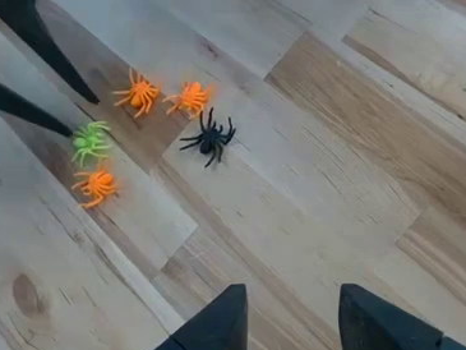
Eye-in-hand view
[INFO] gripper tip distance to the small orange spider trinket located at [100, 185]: 19.3 centimetres
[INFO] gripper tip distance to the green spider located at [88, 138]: 21.7 centimetres
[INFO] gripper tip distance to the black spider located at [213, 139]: 15.8 centimetres
